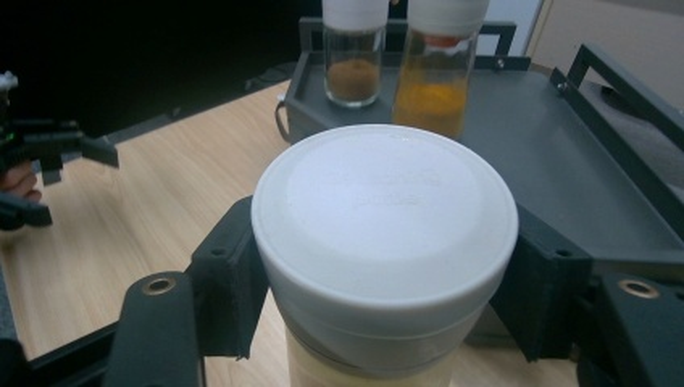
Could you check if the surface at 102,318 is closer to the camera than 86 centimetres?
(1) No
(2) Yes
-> 2
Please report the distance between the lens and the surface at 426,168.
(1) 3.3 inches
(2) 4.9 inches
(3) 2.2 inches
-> 1
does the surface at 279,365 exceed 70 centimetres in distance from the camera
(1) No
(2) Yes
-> 1
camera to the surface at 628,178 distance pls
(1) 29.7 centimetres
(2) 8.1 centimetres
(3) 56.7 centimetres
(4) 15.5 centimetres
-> 1
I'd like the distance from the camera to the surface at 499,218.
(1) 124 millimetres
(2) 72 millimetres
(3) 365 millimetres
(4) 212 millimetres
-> 2
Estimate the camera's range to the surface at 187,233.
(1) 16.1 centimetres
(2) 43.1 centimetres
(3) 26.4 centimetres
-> 2
